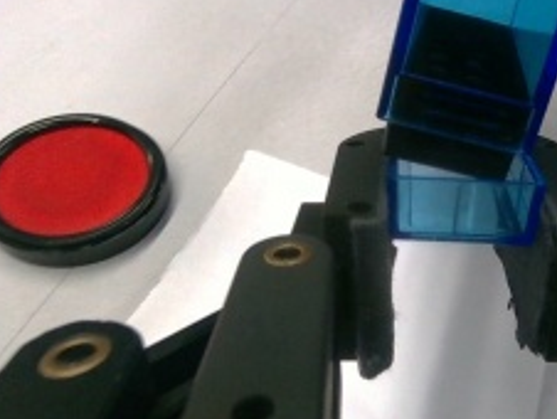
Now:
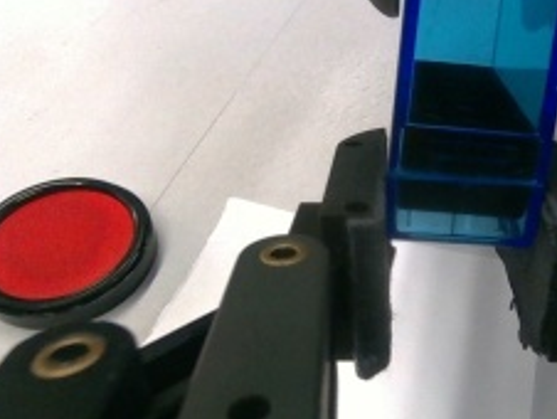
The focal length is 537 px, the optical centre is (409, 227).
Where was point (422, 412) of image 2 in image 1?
[430, 385]
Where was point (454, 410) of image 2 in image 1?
[462, 385]
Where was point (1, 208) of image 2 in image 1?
[11, 139]
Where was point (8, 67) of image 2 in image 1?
out of view
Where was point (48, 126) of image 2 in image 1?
[63, 58]
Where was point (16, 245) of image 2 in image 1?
[25, 177]
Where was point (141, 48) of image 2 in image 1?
out of view
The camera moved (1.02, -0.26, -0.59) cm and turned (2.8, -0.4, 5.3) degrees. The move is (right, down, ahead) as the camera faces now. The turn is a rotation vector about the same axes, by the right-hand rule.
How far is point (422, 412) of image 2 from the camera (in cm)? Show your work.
Same point in image 1: (430, 385)
Lens distortion: small
With the camera's turn undone = (430, 385) rotated by (-2.8, 0.4, -5.3) degrees = (450, 411)
Parallax in x = 450 − 422 = 28 px
Pixels from centre = 450 − 409 = 41 px
Depth = (focal length × move right − pixels from centre × move ahead) / parallax = (537 × 1.02 − 41 × (-0.59)) / 28 = (547.74 − (-24.19)) / 28 = 571.93 / 28 = 20.4 cm
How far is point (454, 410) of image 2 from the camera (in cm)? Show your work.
Same point in image 1: (462, 385)
Lens distortion: small
With the camera's turn undone = (462, 385) rotated by (-2.8, 0.4, -5.3) degrees = (482, 408)
Parallax in x = 482 − 454 = 28 px
Pixels from centre = 482 − 409 = 73 px
Depth = (focal length × move right − pixels from centre × move ahead) / parallax = (537 × 1.02 − 73 × (-0.59)) / 28 = (547.74 − (-43.07)) / 28 = 590.81 / 28 = 21.1 cm
